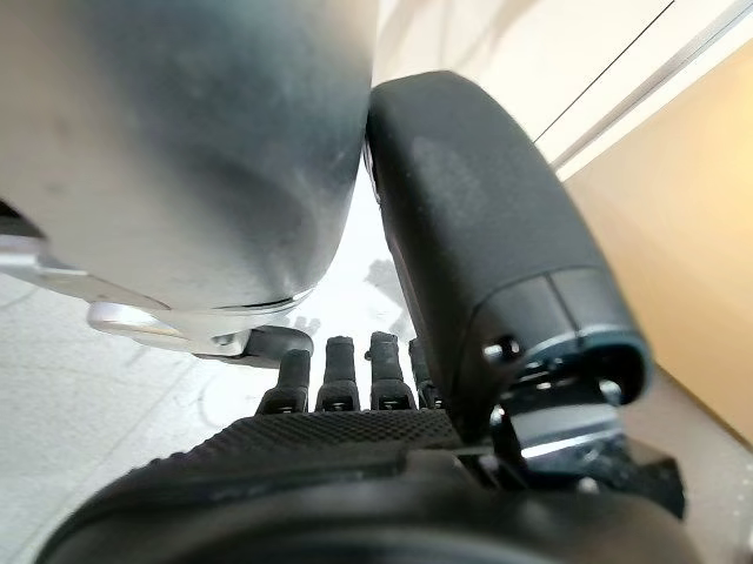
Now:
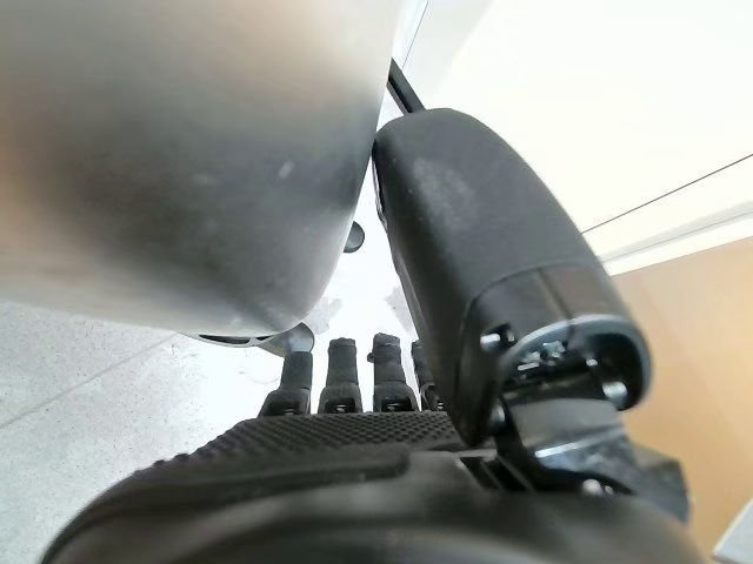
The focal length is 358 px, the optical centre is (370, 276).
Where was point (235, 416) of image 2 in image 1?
hidden
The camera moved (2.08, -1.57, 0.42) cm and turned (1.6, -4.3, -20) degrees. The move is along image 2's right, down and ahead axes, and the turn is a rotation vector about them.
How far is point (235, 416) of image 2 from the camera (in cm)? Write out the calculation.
Match in image 1: hidden, so can't triangulate
Depth ≈ 64.6 cm
